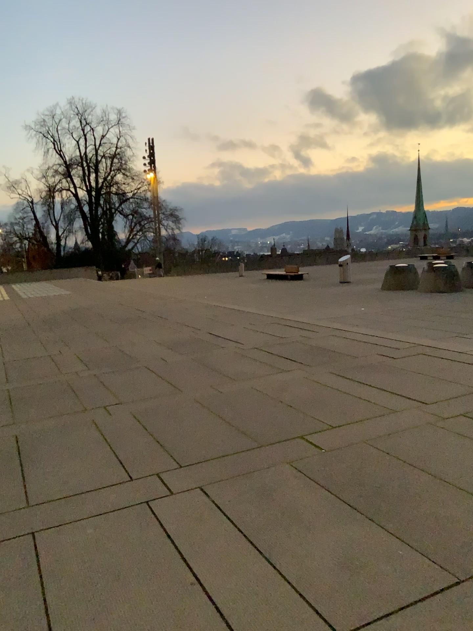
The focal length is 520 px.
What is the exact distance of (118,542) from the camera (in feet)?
10.3

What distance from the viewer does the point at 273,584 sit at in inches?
105

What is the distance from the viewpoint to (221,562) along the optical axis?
288 centimetres

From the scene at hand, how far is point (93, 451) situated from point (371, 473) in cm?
234

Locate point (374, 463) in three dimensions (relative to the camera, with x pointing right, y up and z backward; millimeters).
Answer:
(1050, -1169, -3959)

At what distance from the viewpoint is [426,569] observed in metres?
2.71

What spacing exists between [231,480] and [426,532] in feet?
4.59

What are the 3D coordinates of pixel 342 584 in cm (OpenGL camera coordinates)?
(54, -138, -263)

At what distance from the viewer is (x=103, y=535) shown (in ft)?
10.6

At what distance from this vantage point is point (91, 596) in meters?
2.66

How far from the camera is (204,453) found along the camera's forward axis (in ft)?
14.3

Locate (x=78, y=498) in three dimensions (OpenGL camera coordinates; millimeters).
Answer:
(-1112, -1343, -3721)

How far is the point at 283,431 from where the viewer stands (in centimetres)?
475

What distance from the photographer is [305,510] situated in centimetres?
336
